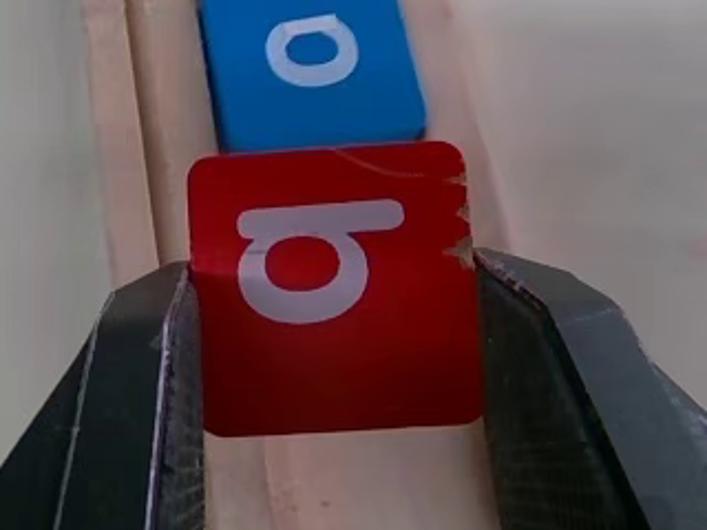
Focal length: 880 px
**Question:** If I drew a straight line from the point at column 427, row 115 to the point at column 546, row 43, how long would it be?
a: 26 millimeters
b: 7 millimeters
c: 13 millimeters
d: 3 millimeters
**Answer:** a

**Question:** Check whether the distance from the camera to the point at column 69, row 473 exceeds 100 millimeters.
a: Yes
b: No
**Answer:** b

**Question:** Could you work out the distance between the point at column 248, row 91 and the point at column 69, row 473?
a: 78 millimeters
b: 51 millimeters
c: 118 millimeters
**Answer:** a

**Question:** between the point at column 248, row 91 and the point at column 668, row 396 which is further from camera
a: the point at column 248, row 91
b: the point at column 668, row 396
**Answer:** a

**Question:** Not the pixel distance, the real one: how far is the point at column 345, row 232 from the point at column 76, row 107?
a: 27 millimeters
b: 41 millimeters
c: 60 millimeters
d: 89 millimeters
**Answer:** c

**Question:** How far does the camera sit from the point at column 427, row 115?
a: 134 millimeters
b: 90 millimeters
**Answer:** a

